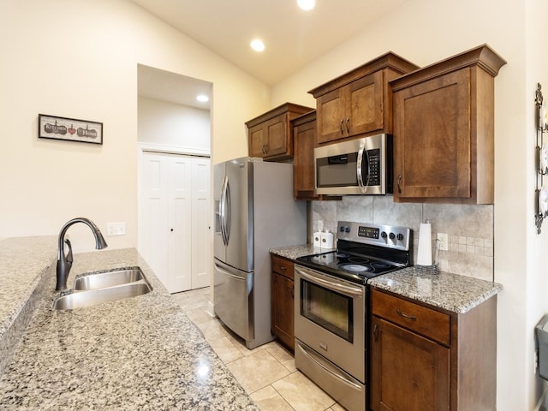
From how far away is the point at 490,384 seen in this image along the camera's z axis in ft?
5.40

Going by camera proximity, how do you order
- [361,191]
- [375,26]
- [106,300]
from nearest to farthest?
[106,300] < [361,191] < [375,26]

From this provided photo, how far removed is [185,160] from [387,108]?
317 cm

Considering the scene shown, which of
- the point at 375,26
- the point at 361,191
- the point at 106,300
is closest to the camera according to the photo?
the point at 106,300

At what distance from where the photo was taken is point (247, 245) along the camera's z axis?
8.57ft

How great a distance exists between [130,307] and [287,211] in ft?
6.05

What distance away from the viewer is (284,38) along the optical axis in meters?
2.80

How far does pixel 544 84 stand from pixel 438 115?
881 mm

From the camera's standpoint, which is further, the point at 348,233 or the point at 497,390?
the point at 348,233

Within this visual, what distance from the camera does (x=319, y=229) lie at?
292 cm

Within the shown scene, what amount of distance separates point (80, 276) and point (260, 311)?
1.56 meters

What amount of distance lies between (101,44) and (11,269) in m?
2.34

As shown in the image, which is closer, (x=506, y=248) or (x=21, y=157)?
(x=506, y=248)

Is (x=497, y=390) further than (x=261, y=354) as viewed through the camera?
No

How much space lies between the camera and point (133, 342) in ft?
3.11

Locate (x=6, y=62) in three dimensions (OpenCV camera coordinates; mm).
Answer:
(-2148, -1144, 2197)

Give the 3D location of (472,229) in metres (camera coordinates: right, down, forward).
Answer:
(1.31, 0.16, 1.80)

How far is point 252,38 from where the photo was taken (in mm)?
2893

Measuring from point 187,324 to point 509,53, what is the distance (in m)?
2.31

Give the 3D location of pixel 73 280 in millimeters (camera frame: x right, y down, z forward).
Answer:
(-1225, 457, 1670)

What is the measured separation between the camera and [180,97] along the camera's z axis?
385cm

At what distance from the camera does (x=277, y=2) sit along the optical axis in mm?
2354

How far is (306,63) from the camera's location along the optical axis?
10.4 feet
